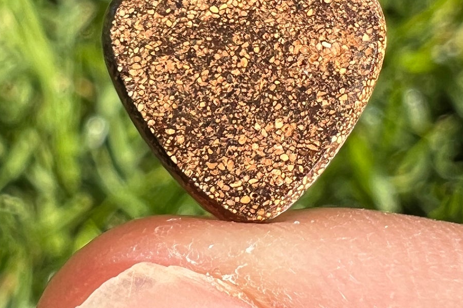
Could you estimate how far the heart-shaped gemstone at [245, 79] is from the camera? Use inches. 2.3 inches
